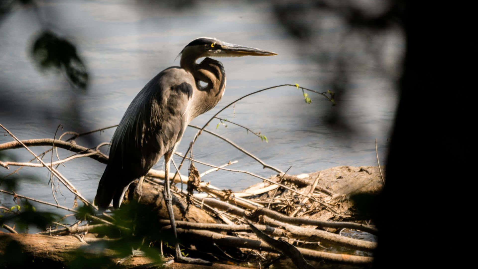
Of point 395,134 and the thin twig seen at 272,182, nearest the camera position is point 395,134.
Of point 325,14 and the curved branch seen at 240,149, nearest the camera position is point 325,14.
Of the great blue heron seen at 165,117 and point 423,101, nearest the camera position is point 423,101.
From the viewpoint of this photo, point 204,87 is 1929 mm away.
